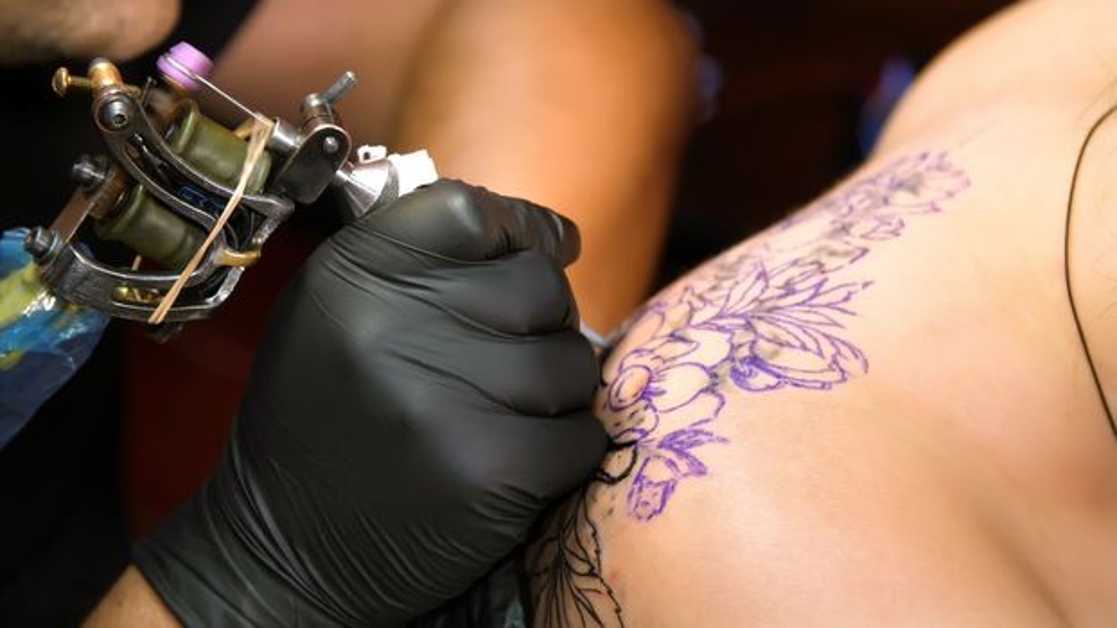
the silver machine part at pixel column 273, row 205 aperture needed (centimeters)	6.4
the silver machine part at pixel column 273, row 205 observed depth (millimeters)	384
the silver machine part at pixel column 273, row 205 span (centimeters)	10.5
